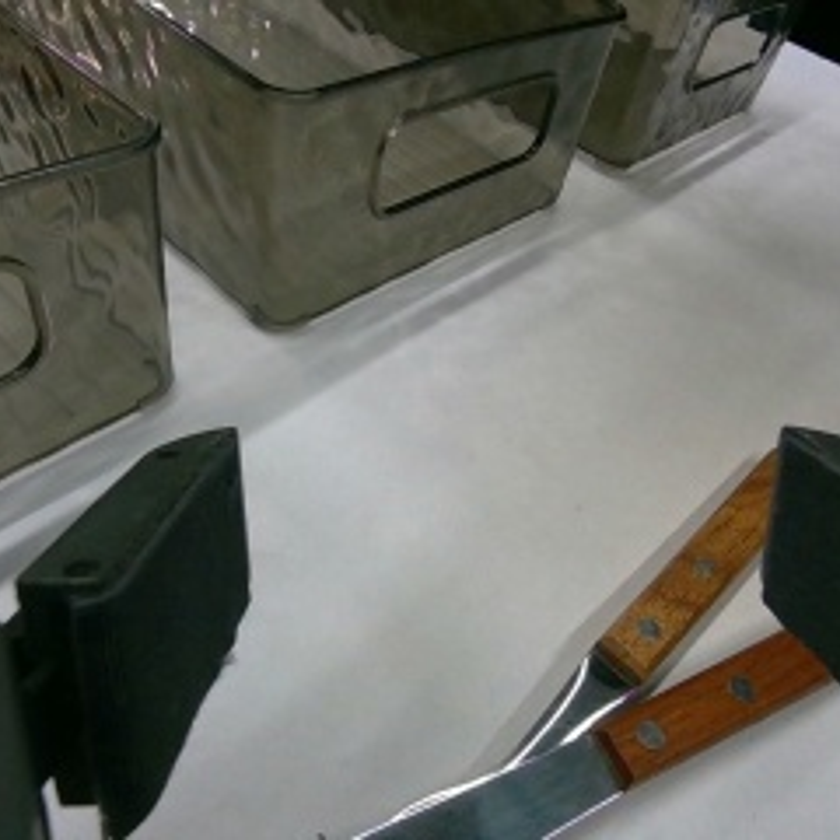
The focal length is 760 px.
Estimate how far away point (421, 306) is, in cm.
25.5
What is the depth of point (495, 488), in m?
0.208
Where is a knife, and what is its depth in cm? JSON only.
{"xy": [523, 803], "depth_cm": 14.5}
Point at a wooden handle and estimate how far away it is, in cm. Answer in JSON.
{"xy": [708, 568], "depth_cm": 19.0}
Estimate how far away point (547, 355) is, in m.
0.250
